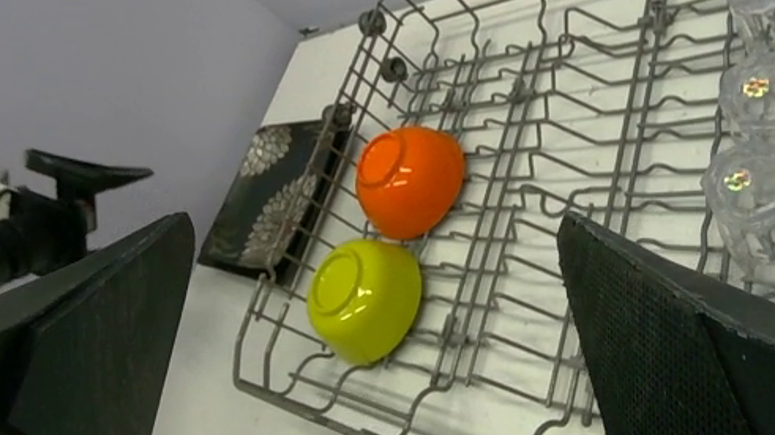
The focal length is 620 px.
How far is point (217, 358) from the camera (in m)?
0.710
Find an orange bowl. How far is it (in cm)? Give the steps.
Location: (412, 171)
Edge pixels: (411, 126), (411, 238)
Apparent size = 238 − 126 = 112 px
Actual size ≈ 10.3 cm
Distance = focal length × actual size / apparent size = 620 × 10.3 / 112 = 57.0 cm
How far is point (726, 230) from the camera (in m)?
0.336
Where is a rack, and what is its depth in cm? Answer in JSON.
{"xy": [570, 52], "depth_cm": 56.9}
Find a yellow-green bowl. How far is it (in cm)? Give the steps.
Location: (366, 286)
Edge pixels: (324, 339), (409, 254)
Apparent size = √((409 − 324)² + (339 − 254)²) = 120 px
Actual size ≈ 10.1 cm
Distance = focal length × actual size / apparent size = 620 × 10.1 / 120 = 52.2 cm
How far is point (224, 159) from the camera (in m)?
0.954
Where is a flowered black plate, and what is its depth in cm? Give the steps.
Location: (292, 159)
Edge pixels: (242, 274), (307, 121)
Apparent size = √((307 − 242)² + (274 − 121)²) = 166 px
Actual size ≈ 20.3 cm
Distance = focal length × actual size / apparent size = 620 × 20.3 / 166 = 75.8 cm
